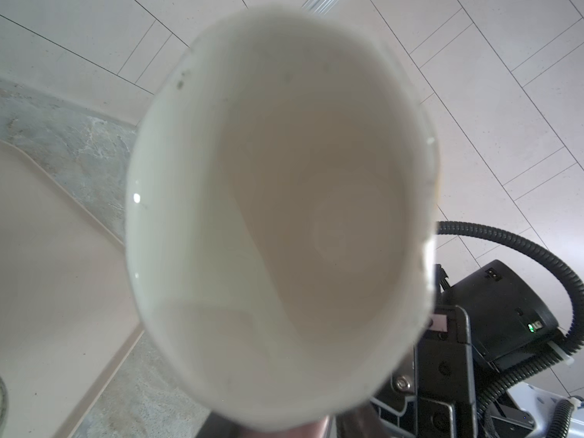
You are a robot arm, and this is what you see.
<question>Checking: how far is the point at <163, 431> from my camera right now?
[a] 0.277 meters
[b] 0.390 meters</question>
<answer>a</answer>
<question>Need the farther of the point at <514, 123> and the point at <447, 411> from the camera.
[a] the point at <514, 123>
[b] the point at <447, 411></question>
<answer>a</answer>
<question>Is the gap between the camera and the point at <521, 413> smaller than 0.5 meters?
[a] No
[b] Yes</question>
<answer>b</answer>
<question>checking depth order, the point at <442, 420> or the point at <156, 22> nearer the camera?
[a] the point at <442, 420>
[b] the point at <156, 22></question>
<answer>a</answer>
